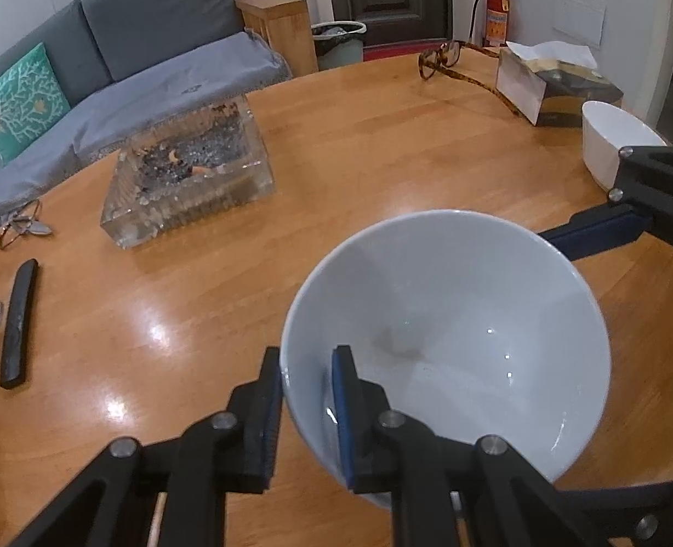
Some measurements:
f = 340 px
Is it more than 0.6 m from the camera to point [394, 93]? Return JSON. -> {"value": false}
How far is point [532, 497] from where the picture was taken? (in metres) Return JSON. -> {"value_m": 0.052}
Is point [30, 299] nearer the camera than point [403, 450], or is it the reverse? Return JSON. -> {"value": "point [403, 450]"}
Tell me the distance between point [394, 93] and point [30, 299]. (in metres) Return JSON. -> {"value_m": 0.472}
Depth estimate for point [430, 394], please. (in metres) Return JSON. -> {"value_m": 0.147}
